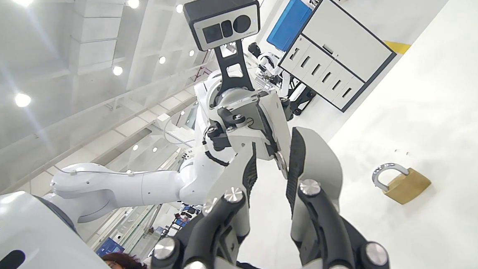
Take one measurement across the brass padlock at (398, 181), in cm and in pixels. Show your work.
True span ≈ 4.1 cm
Edges: (389, 197), (407, 168)
Apparent span = √((407 − 389)² + (197 − 168)²) = 34 px
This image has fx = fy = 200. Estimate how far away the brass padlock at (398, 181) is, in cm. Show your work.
Distance = focal length × true span ÷ apparent span = 200 × 4.1 ÷ 34 = 24.1 cm
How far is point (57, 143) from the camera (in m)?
3.619
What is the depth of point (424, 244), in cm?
19.3
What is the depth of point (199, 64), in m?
6.249
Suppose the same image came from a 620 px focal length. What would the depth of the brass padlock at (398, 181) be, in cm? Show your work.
Distance = focal length × true span ÷ apparent span = 620 × 4.1 ÷ 34 = 74.8 cm
